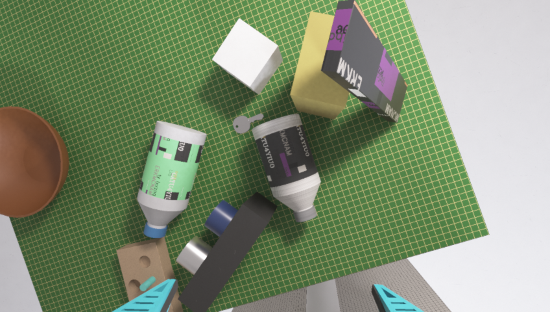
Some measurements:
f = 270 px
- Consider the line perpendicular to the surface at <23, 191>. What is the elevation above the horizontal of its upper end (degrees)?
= 48
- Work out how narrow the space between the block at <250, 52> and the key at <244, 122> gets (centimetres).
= 2.7
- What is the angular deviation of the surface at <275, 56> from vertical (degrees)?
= 0
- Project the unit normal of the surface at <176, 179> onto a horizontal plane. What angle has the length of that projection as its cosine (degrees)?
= 49
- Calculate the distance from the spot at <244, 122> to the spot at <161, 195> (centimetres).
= 15.1
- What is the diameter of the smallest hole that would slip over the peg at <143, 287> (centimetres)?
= 1.0
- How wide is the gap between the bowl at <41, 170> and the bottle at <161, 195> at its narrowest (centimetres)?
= 11.9
